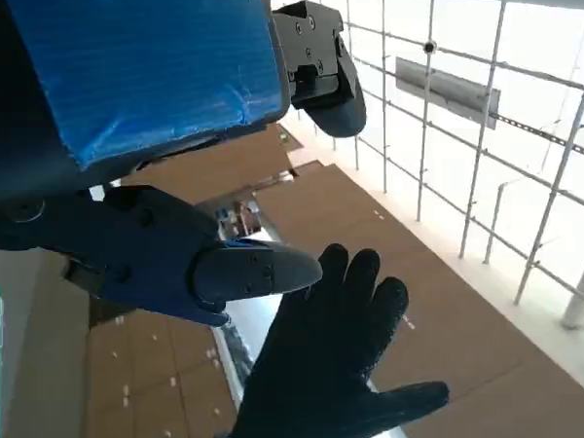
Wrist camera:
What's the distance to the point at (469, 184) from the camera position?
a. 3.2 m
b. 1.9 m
a
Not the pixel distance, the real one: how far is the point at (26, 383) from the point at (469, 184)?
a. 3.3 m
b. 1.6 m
a
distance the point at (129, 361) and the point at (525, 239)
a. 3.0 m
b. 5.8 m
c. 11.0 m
a
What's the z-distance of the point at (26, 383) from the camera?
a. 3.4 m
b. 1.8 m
b
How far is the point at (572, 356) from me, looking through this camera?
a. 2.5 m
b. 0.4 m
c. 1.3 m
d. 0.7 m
a
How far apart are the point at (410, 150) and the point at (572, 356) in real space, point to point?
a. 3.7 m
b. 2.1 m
b
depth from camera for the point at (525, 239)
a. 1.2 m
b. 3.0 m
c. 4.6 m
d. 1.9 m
b
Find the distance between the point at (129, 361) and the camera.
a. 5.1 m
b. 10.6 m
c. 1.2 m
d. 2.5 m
d
